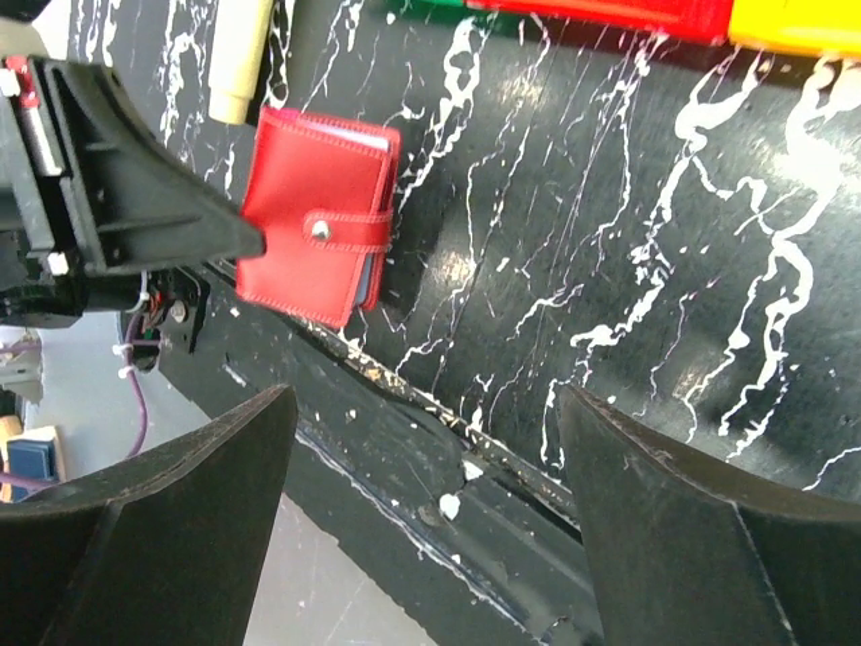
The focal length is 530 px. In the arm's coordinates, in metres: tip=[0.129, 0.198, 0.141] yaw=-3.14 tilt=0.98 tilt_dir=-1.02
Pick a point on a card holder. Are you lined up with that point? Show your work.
Card holder: pixel (324, 171)
Where the gripper would land if it went straight down: (593, 356)
Error right in the picture ≈ -0.116 m
Error up in the picture ≈ 0.089 m
Picture right, in the arm's axes = (cos(yaw), sin(yaw)) = (cos(-3.14), sin(-3.14)) = (-1.000, -0.002)
Picture up, in the arm's axes = (-sin(yaw), cos(yaw)) = (0.002, -1.000)
Move = error right × picture right + error up × picture up = -0.116 × (-1.000, -0.002) + 0.089 × (0.002, -1.000) = (0.116, -0.089) m
Goal = tip + move = (0.129, 0.198) + (0.116, -0.089) = (0.245, 0.109) m
Length of the move = √(0.116² + (-0.089)²) = 0.146 m
Lined up (within 0.02 m)? 0.146 ≥ 0.02, so no
